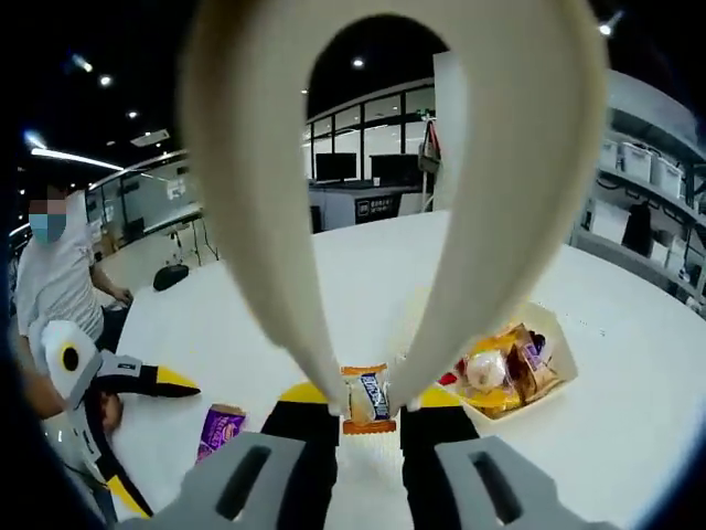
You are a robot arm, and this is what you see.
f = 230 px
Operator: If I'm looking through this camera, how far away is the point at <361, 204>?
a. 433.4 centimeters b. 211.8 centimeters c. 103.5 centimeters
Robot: b. 211.8 centimeters
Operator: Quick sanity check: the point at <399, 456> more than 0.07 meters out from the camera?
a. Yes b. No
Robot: a. Yes
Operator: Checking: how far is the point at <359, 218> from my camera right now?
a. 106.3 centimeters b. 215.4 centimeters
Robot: b. 215.4 centimeters
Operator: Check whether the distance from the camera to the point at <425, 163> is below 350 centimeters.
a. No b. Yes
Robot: b. Yes
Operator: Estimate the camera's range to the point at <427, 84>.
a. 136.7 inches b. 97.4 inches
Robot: b. 97.4 inches
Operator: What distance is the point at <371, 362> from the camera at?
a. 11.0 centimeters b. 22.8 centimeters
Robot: b. 22.8 centimeters
